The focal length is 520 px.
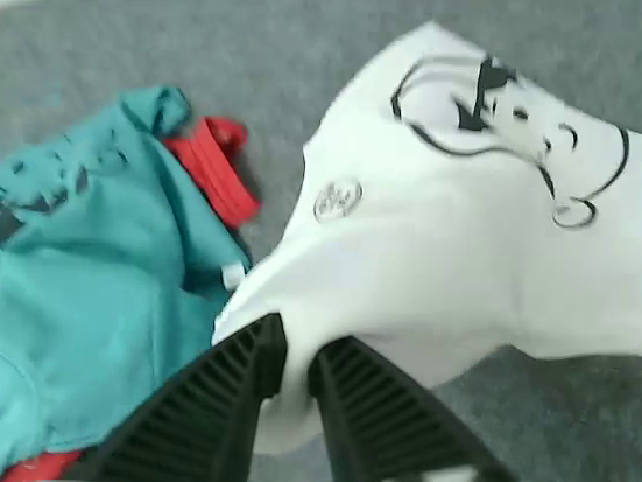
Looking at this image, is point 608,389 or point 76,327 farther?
point 608,389

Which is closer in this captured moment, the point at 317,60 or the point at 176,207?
the point at 176,207

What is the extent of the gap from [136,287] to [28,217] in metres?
0.087

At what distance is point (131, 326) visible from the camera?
25.7cm

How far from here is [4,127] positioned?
412mm

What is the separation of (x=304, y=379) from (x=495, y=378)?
0.202m

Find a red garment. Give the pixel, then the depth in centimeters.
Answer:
(211, 166), 33.7 centimeters

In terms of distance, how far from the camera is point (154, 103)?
36.5cm

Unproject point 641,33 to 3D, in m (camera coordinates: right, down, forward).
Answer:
(0.205, -0.133, 0.337)

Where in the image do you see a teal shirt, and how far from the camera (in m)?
(65,273), 0.264 m

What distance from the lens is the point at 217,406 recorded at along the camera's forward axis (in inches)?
3.84

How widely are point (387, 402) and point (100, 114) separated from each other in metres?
0.319

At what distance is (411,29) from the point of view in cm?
36.9

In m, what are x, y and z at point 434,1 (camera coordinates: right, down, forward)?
(0.080, -0.169, 0.372)

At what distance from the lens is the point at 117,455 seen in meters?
0.084

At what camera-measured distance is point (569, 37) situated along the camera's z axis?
346 mm

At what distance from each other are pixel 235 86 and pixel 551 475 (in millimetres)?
313

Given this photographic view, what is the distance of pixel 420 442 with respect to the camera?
8.7 cm

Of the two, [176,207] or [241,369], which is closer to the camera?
[241,369]
